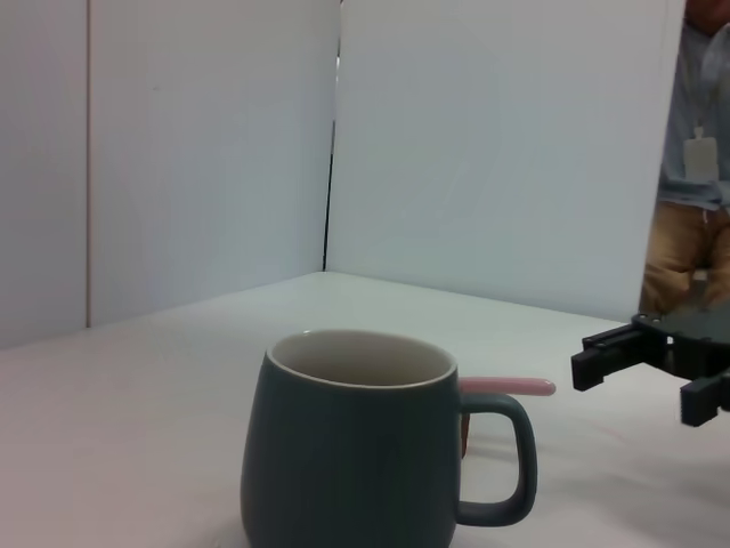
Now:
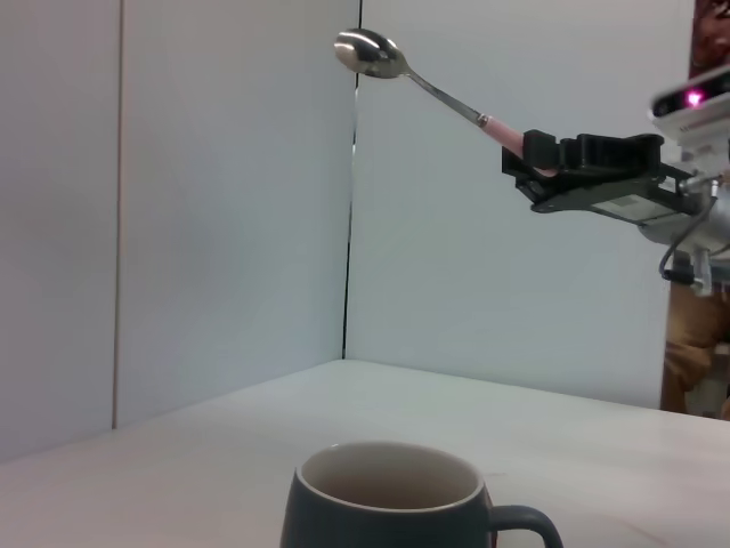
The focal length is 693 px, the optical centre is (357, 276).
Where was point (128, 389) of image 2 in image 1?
[102, 289]
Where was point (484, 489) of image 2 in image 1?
[455, 372]
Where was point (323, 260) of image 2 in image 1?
[305, 170]
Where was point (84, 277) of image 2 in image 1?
[53, 170]
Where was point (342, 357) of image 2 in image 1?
[323, 270]
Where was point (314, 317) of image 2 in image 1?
[294, 228]
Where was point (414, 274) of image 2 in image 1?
[398, 187]
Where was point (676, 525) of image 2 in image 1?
[646, 428]
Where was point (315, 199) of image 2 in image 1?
[297, 104]
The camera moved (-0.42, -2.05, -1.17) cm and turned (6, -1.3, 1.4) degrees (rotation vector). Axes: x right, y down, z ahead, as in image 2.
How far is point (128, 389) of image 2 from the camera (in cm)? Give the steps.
Match in image 1: (102, 289)
Lens distortion: small
Without the rotation = (102, 289) rotated by (-6, 1.3, -1.4) degrees = (119, 368)
Shift in y = 368 − 389 = -21 px
Pixels from centre = 368 − 276 = 92 px
Depth = (focal length × move down − pixels from centre × move ahead) ÷ shift = (693 × (-2.05) − 92 × (-1.17)) ÷ (-21) = (-1420.65 − (-107.64)) ÷ (-21) = -1313.01 ÷ (-21) = 62.5 cm
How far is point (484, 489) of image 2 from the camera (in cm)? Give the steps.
Match in image 1: (455, 372)
Lens distortion: small
Without the rotation = (455, 372) rotated by (-6, 1.3, -1.4) degrees = (477, 445)
Shift in y = 445 − 489 = -44 px
Pixels from centre = 445 − 276 = 169 px
Depth = (focal length × move down − pixels from centre × move ahead) ÷ shift = (693 × (-2.05) − 169 × (-1.17)) ÷ (-44) = (-1420.65 − (-197.73)) ÷ (-44) = -1222.92 ÷ (-44) = 27.8 cm
